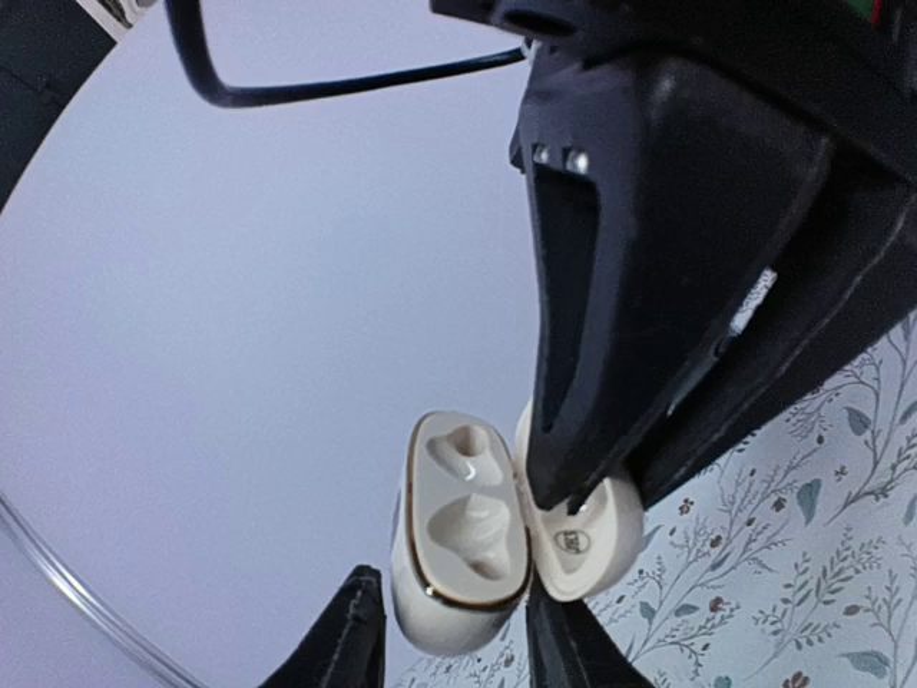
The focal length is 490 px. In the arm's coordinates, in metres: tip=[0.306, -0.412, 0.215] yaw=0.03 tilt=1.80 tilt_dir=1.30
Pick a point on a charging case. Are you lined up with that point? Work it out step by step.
Charging case: at (473, 533)
Where the gripper would land if lowered vertically: below the image
Gap right in the image ~ 0.016 m
Gap up in the image ~ -0.008 m (measured parallel to the ground, though from here the point appears above the landing spot)
Image right, in the arm's axes = (cos(yaw), sin(yaw)) = (cos(0.03), sin(0.03)) = (1.000, 0.030)
Image up, in the arm's axes = (-sin(yaw), cos(yaw)) = (-0.030, 1.000)
Move = gap right * image right + gap up * image up = 0.016 * (1.000, 0.030) + (-0.008) * (-0.030, 1.000) = (0.016, -0.008) m
Goal = tip + move = (0.306, -0.412) + (0.016, -0.008) = (0.322, -0.420) m
Distance to move = sqrt(0.016**2 + (-0.008)**2) = 0.018 m
Lined up (within 0.02 m)? 0.018 < 0.02, so yes
